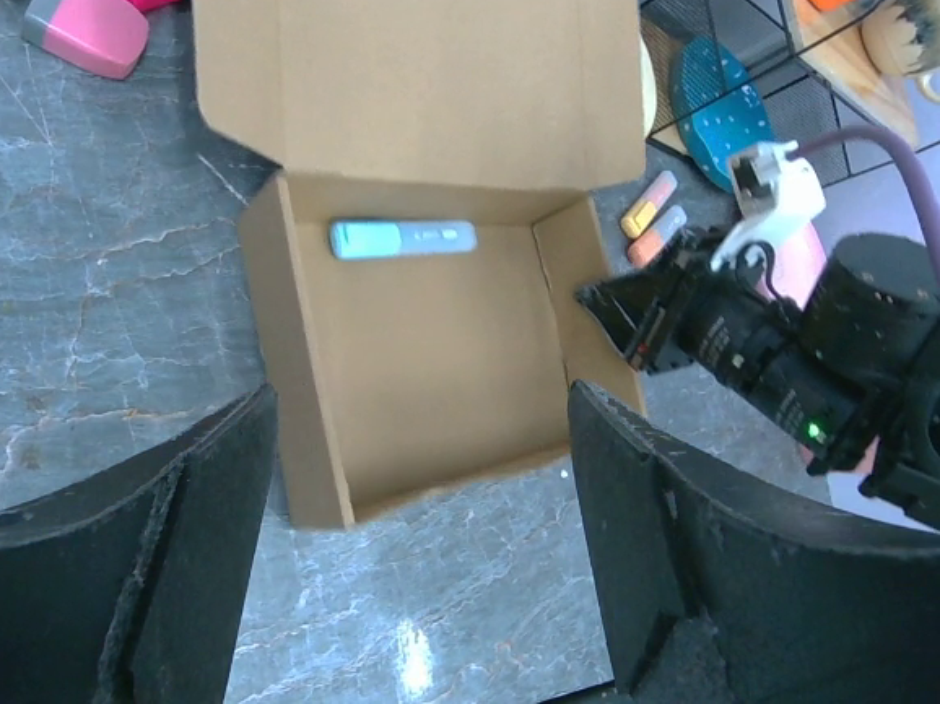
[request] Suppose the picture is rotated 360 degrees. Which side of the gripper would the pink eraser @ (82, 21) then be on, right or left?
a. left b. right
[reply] a. left
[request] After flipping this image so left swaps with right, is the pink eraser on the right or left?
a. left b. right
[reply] b. right
